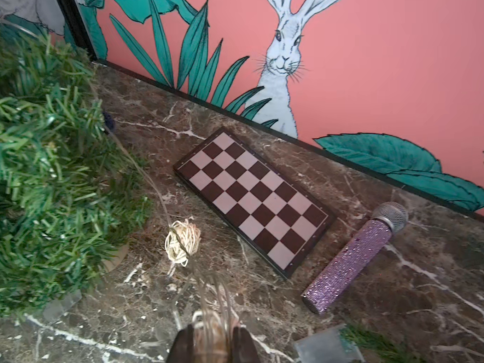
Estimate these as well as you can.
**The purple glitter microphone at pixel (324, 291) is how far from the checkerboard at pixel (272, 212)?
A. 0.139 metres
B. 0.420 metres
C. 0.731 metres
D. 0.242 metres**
A

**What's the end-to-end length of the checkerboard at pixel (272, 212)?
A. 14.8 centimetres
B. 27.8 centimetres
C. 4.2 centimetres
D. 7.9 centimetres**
B

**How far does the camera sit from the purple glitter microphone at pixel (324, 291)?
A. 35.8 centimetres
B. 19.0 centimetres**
A

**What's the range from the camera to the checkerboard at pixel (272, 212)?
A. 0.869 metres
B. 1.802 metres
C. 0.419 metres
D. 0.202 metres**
C

